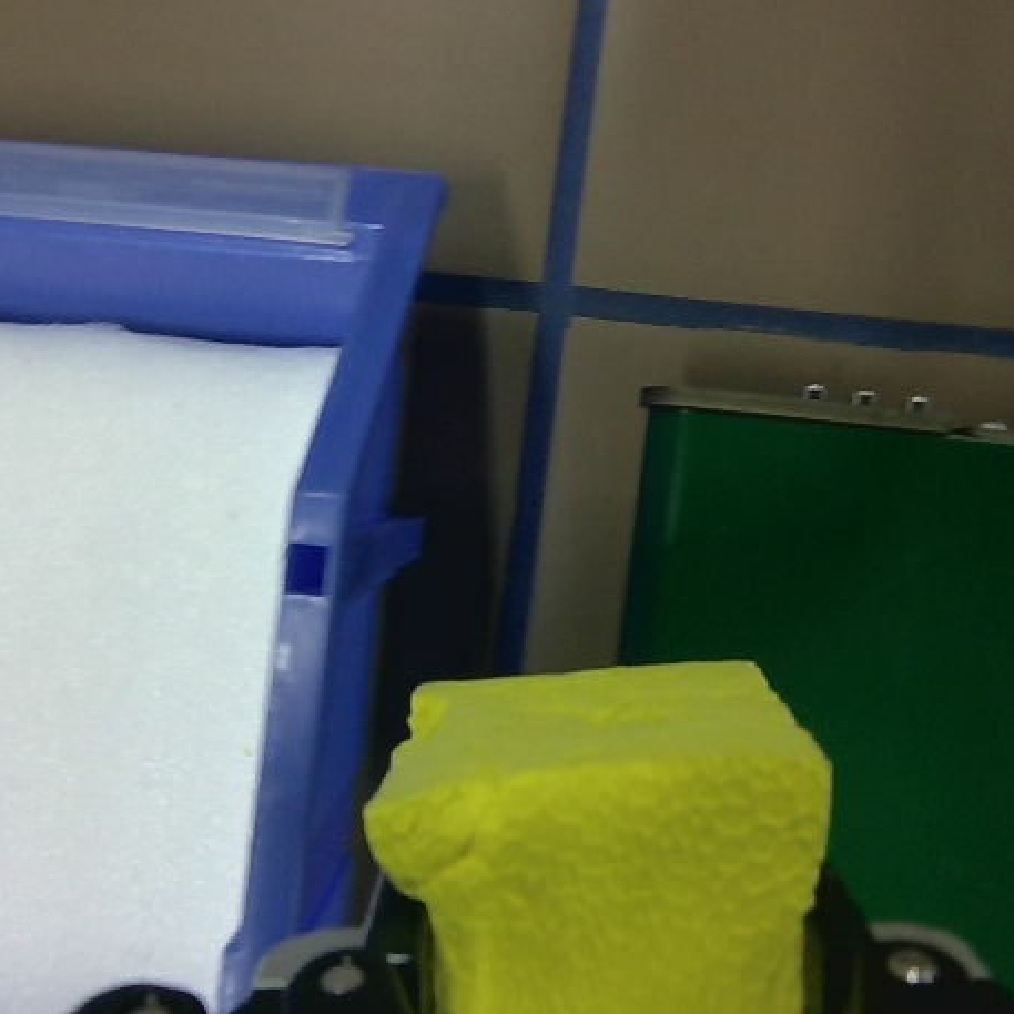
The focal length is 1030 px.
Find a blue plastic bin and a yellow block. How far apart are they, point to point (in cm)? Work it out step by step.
Blue plastic bin: at (74, 236), depth ≈ 28.1 cm
Yellow block: at (606, 835), depth ≈ 12.4 cm
Difference in the image plane ≈ 17.5 cm
Depth difference = 28.1 - 12.4 = 15.7 cm
Distance = sqrt(difference in the image plane^2 + depth difference^2) = sqrt(17.5^2 + 15.7^2) = 23.5 cm
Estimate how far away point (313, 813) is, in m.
0.221
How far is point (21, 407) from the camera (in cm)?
32.0
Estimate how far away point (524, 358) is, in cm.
34.6
